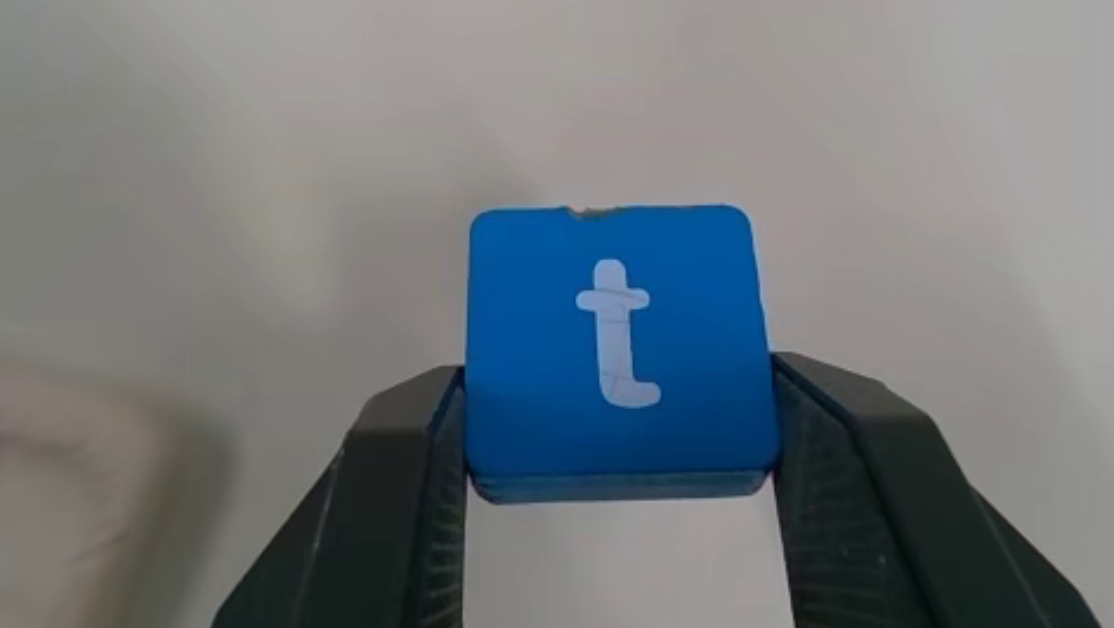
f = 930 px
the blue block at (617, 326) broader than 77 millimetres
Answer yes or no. no
